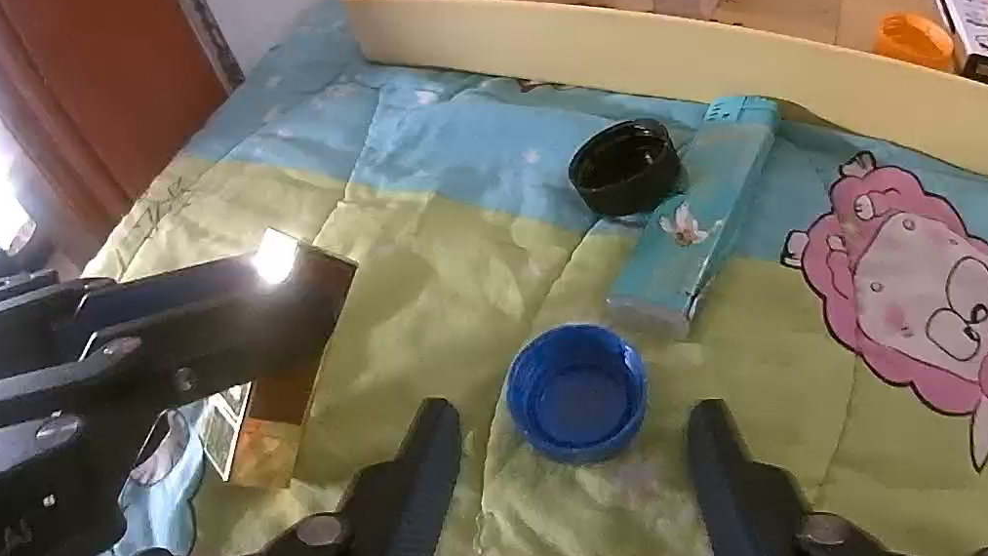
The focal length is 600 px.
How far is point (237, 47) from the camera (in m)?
0.255
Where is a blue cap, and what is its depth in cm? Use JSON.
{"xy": [578, 392], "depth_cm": 13.2}
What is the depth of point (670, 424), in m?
0.130
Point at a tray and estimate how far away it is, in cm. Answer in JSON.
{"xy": [686, 49], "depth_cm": 17.4}
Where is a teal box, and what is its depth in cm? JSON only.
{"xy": [691, 219], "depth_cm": 15.1}
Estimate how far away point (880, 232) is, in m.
0.152
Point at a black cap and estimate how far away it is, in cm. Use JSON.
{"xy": [623, 166], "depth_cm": 16.9}
